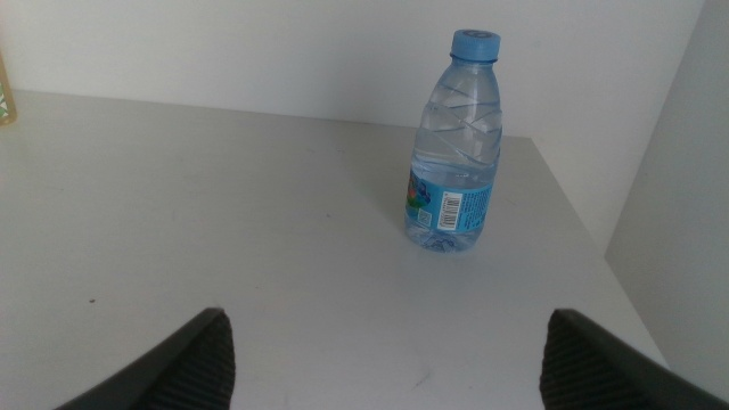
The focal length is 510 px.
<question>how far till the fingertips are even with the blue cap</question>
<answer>In the gripper's forward direction, the gap from the tips to the blue cap measures 259 millimeters.</answer>
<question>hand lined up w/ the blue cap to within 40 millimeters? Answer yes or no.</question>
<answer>No</answer>
